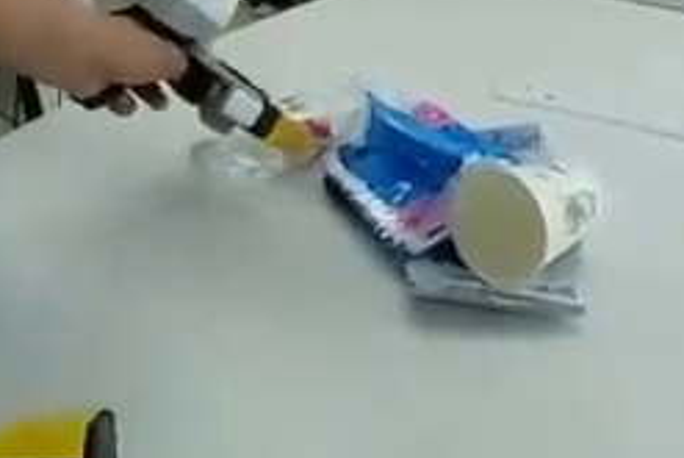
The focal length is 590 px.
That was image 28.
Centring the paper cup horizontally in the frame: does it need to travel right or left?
Left.
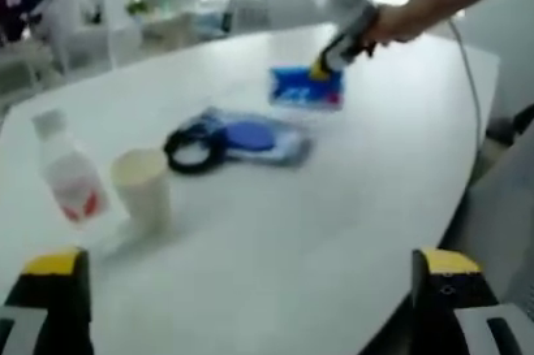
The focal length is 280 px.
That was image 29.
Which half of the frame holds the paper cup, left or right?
Left.
